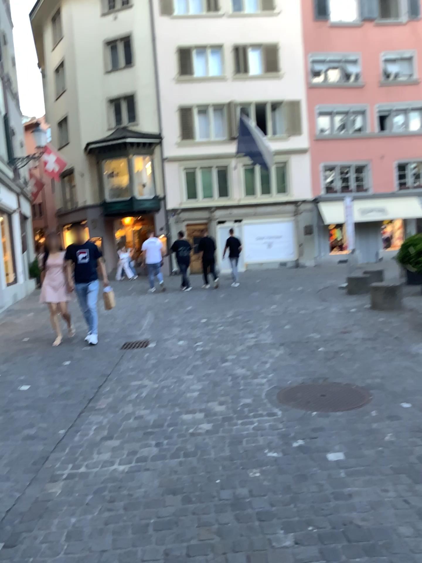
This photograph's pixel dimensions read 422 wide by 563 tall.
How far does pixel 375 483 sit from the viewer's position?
2328 mm

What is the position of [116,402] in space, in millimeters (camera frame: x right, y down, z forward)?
(-789, 1072, 3928)

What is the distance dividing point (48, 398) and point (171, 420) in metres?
1.36

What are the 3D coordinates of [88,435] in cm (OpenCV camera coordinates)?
(-86, 112, 327)

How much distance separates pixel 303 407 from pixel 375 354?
1512 millimetres

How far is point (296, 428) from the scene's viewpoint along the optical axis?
3.07 metres

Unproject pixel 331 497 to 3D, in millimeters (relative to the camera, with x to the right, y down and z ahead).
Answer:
(585, 1064, 2236)

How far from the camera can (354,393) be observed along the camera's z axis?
363cm

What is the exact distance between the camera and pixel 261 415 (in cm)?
335

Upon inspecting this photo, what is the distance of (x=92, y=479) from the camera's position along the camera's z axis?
2637 millimetres

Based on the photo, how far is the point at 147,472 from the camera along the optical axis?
2.65 m

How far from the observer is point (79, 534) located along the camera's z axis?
214 centimetres

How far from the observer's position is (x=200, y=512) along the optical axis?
2.22 metres

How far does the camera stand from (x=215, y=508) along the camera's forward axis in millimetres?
2242

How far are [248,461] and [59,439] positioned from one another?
1386 millimetres
